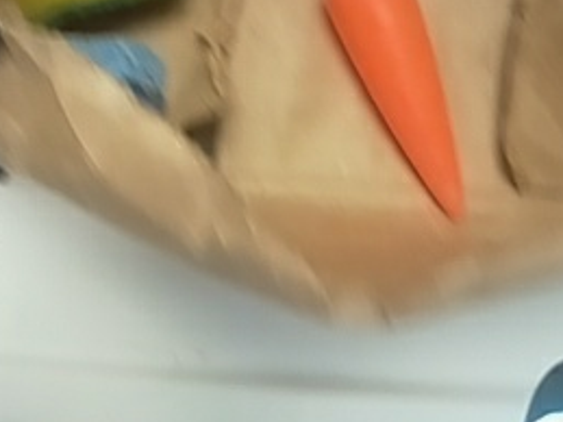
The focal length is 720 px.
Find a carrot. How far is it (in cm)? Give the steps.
Location: (372, 3)
Endpoints: (349, 56), (424, 26)
Size in the image = sqrt((424 - 349)^2 + (56 - 26)^2) = 81 px
Real size ≈ 2.7 cm
Depth = focal length * real size / size in the image = 720 * 2.7 / 81 = 24.0 cm
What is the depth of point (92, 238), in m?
0.258
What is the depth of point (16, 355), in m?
0.257
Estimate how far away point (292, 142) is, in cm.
25.7
